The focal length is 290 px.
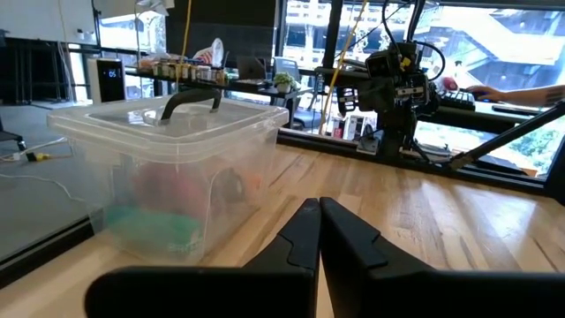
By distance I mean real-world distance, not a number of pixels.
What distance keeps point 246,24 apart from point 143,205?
10.253 ft

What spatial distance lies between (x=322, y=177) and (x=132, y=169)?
1.134ft

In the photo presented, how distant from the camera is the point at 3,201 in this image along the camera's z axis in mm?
1543

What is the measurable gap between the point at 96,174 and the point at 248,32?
307.4 centimetres

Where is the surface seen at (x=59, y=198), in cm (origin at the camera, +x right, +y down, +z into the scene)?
(-129.7, 20.9, 162.6)

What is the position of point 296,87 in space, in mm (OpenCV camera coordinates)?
(86, -569, 2170)

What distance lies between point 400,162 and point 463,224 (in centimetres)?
26.2

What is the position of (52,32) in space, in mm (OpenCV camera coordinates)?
(-2674, -1493, 3252)

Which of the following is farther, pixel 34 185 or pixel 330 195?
pixel 34 185

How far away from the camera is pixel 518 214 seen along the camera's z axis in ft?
1.64

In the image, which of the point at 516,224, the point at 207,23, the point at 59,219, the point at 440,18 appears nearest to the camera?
the point at 516,224

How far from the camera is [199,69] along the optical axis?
7.493ft

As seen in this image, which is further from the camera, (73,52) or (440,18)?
(73,52)

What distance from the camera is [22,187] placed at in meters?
1.70

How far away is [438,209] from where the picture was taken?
48.5cm

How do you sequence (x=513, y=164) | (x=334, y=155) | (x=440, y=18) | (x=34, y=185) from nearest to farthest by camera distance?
(x=334, y=155) → (x=513, y=164) → (x=34, y=185) → (x=440, y=18)

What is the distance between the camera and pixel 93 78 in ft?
4.75

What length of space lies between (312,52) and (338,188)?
2.60 metres

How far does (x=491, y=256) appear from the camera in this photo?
0.37 meters

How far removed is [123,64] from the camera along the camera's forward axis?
1.48 metres

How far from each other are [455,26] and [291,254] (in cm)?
328.9

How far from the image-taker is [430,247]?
37.9 cm
